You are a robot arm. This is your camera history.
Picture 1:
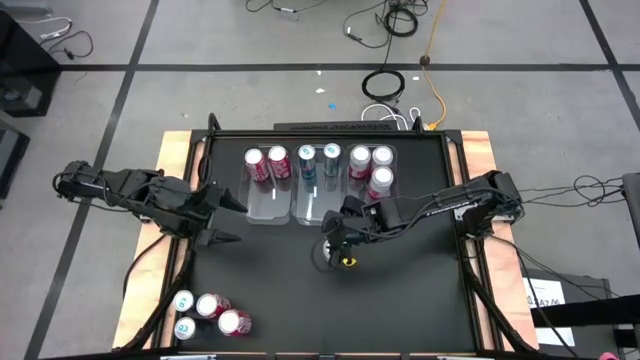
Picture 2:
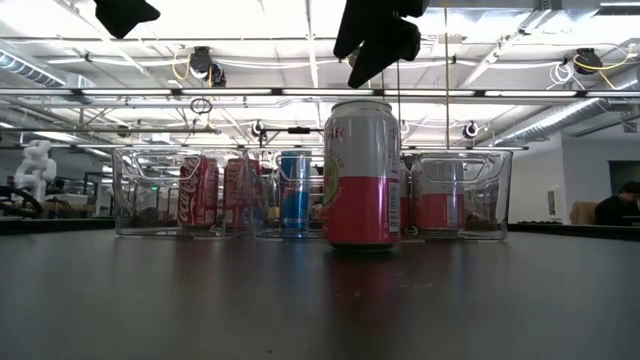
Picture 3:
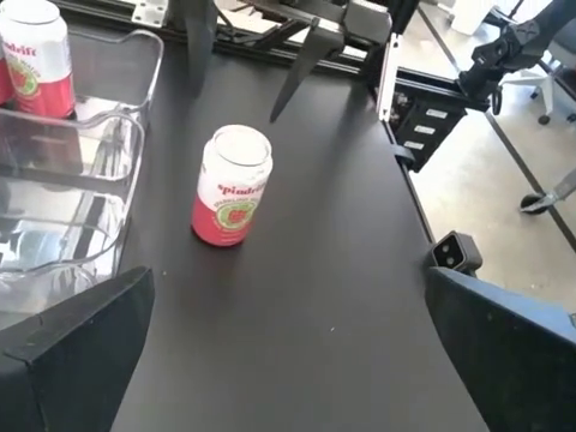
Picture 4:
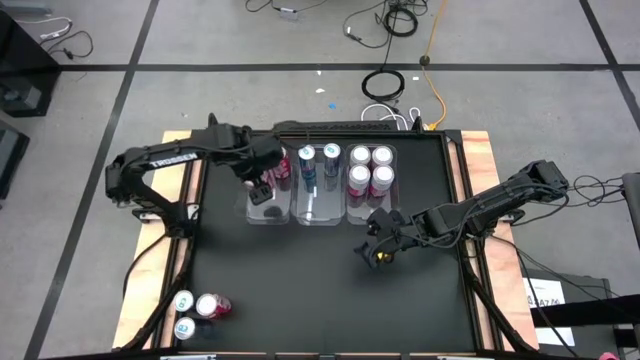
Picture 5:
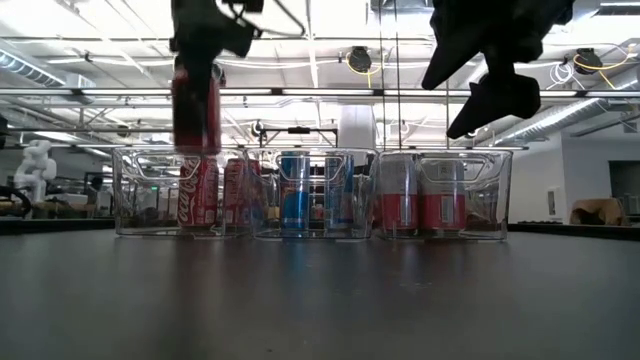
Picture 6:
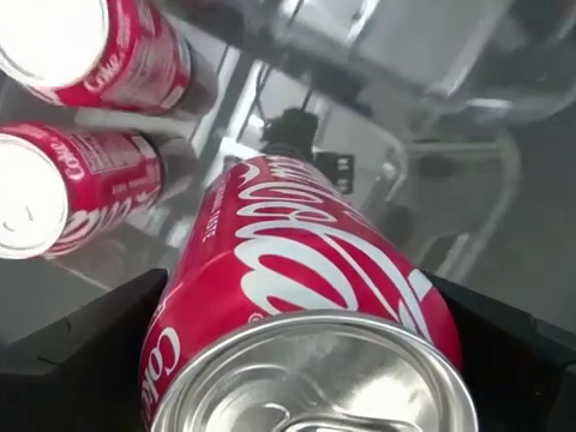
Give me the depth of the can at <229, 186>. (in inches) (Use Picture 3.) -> 13.8
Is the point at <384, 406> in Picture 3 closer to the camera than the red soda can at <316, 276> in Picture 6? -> Nope
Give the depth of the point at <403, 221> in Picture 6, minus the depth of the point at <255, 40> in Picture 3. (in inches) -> -16.7
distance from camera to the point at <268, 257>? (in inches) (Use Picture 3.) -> 16.7
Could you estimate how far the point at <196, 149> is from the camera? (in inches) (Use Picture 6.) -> 11.0
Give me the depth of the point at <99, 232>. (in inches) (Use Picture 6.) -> 7.6
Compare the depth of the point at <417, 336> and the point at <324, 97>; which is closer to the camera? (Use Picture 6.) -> point at <417, 336>
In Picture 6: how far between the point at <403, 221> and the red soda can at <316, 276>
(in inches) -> 9.3
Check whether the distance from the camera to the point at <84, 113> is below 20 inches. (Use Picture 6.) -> Yep
